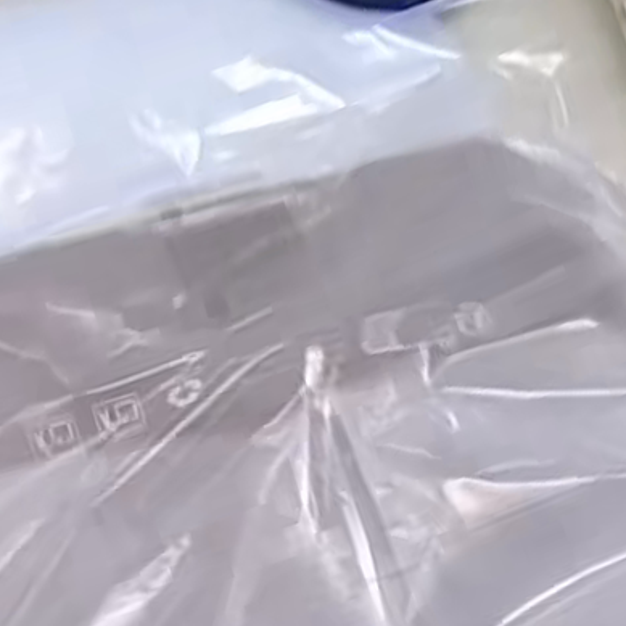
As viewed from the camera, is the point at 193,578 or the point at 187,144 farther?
the point at 187,144

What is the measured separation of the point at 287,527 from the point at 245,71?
0.802 feet

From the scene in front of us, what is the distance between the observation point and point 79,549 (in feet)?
1.170

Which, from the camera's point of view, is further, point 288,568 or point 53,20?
point 53,20

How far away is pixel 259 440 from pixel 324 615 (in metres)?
0.064

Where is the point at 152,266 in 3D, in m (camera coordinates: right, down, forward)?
(-0.060, -0.017, 0.426)

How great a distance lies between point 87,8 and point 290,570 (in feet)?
1.163

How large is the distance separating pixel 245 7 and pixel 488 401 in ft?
0.891

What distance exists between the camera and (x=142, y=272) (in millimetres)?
424

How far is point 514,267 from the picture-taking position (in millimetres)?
441

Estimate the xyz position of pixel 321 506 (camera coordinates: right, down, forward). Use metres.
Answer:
(0.003, 0.065, 0.378)

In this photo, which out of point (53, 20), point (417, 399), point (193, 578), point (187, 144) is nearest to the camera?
point (193, 578)

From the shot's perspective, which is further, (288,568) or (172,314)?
(172,314)

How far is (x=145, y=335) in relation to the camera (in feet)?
1.333

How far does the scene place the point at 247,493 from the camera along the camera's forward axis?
0.376 m

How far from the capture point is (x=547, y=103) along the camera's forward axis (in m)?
0.530

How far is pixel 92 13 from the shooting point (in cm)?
59.4

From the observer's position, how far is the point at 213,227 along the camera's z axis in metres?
0.438

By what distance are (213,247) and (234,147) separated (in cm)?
9.1

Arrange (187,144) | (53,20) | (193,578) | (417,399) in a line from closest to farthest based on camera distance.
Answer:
(193,578) < (417,399) < (187,144) < (53,20)

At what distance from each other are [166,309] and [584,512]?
0.541ft

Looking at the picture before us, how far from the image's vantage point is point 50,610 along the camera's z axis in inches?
13.59

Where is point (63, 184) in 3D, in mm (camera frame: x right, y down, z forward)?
(-107, -55, 490)
